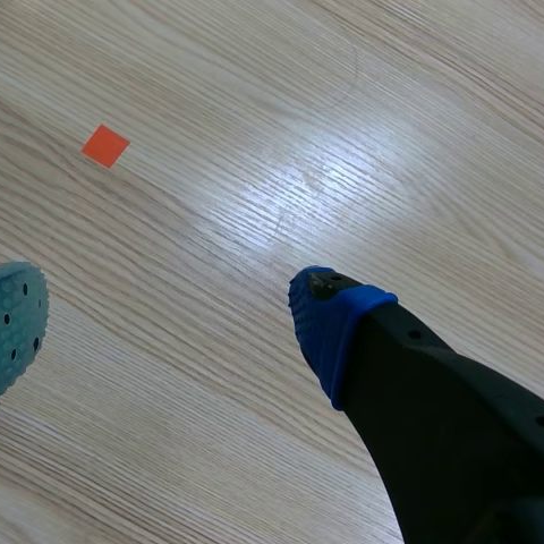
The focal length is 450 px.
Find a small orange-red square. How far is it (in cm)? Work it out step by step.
Location: (105, 146)
Edges: (91, 137), (118, 155)
Size in the image = √((118 − 91)² + (155 − 137)²) = 32 px
Real size ≈ 1.9 cm
Distance = focal length × real size / size in the image = 450 × 1.9 / 32 = 26.7 cm
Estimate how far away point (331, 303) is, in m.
0.107
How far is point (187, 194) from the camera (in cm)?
25.8
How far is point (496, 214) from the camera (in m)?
0.287
